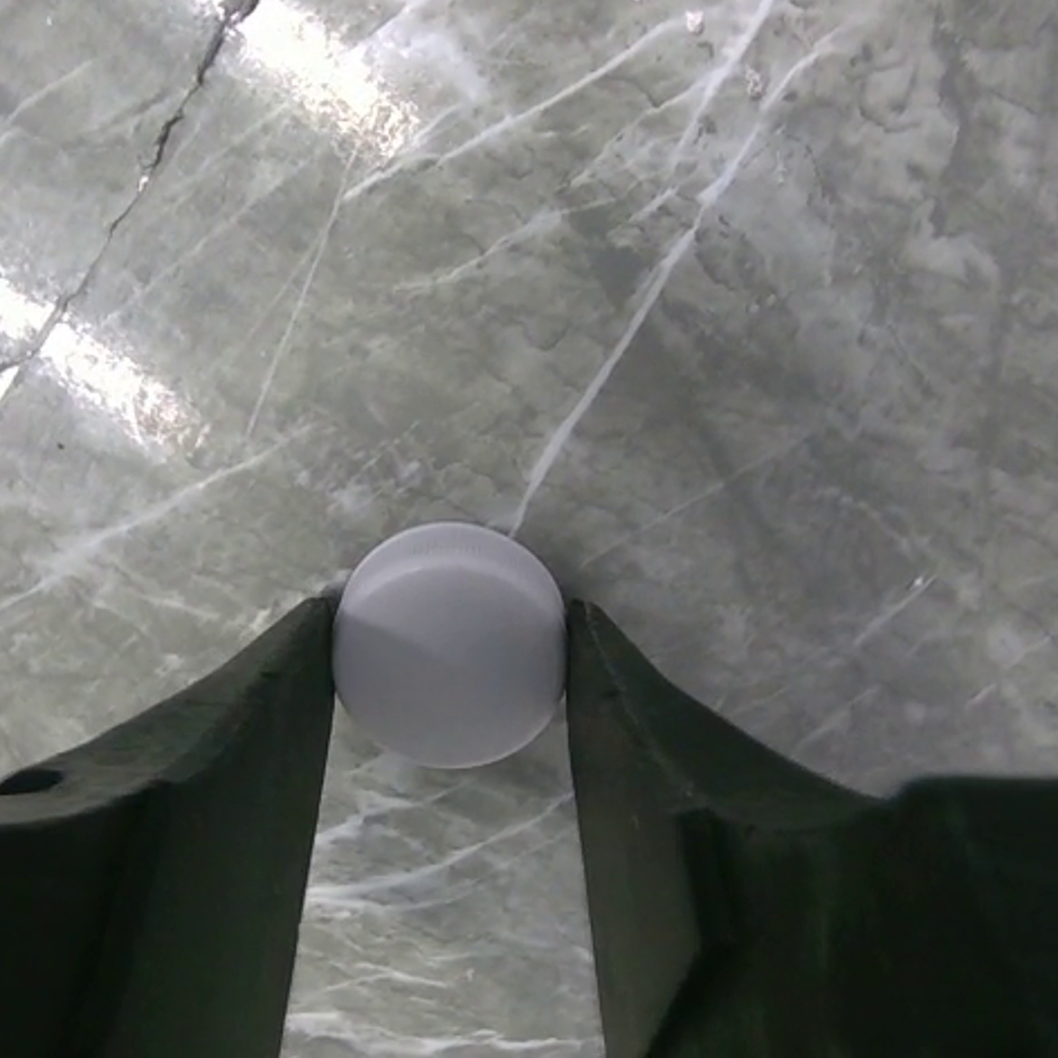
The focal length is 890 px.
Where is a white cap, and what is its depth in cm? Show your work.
Pixel: (450, 632)
Opposite edges: (449, 522), (449, 767)
Span in pixels = 767 − 522 = 245 px
Actual span ≈ 4.0 cm
Distance = focal length × actual span / span in pixels = 890 × 4.0 / 245 = 14.5 cm
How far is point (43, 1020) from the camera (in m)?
0.059
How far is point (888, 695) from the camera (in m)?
0.155
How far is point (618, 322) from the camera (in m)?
0.134
